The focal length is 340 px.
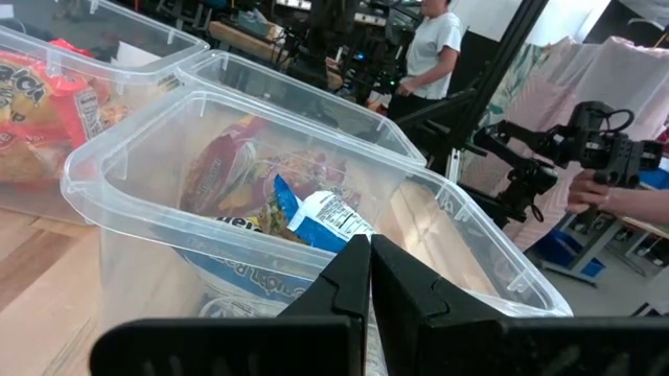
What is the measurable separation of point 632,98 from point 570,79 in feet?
2.48

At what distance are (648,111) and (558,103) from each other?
32.42 inches

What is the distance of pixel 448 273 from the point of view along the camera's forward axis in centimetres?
28.4

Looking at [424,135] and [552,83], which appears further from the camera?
[552,83]

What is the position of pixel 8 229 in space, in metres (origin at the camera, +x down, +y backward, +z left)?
(0.029, -0.254, 0.249)

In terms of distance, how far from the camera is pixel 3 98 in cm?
22.3

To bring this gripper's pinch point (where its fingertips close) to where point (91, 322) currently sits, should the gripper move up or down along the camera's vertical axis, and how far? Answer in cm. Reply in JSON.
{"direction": "down", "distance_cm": 6.7}

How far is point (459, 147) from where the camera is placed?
2.691 ft

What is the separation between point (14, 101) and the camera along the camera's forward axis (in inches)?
8.86

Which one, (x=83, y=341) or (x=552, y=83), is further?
(x=552, y=83)

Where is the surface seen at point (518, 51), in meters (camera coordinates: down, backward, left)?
(-0.299, -0.717, -0.388)

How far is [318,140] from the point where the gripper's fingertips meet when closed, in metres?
0.20

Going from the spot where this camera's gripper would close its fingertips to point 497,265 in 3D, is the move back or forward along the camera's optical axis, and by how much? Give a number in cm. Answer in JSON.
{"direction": "forward", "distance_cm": 13.7}

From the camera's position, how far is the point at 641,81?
96.74 inches

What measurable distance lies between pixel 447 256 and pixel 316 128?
16.0cm

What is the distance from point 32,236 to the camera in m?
0.26

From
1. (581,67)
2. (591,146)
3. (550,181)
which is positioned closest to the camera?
(591,146)

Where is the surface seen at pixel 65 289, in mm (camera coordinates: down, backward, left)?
(69, -232, 189)

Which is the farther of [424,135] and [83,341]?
[424,135]

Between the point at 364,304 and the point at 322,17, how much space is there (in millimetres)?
521

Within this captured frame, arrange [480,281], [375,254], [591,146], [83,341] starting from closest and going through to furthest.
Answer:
[375,254], [83,341], [480,281], [591,146]

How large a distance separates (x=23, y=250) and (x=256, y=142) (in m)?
0.19

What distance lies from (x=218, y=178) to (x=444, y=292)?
27.1cm

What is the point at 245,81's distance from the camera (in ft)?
1.46

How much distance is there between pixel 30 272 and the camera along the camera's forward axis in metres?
0.23

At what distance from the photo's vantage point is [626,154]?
539mm

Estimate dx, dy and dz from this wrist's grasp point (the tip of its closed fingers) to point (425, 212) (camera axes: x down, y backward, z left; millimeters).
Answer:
(2, -225, -77)
